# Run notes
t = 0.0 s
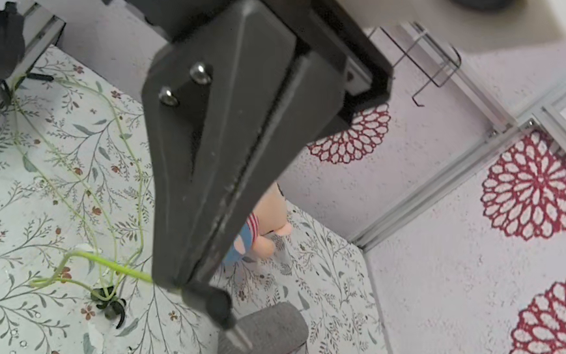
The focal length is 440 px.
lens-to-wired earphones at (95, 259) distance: 45.0 cm
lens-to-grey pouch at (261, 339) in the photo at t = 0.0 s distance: 53.8 cm
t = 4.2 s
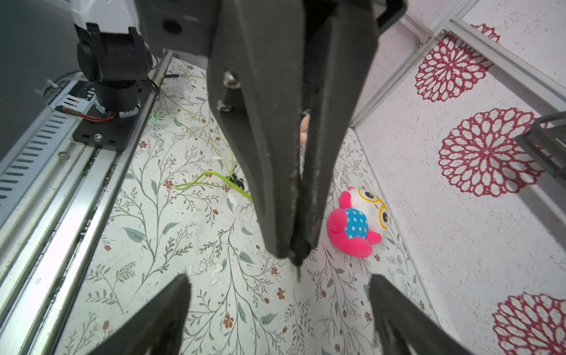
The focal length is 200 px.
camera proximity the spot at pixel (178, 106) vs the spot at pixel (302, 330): The spot at pixel (302, 330)
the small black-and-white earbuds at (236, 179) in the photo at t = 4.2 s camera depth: 42.6 cm
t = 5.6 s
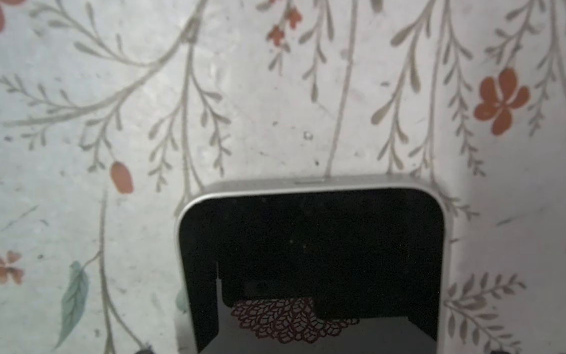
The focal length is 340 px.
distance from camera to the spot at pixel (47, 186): 10.0 cm
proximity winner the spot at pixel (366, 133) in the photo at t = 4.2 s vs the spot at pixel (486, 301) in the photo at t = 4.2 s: The spot at pixel (486, 301) in the photo at t = 4.2 s
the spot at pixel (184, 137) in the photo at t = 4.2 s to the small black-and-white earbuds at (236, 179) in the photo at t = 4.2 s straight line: 14.6 cm
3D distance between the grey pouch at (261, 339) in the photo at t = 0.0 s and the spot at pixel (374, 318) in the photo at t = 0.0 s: 36.8 cm
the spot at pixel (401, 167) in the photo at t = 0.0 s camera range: 92.4 cm
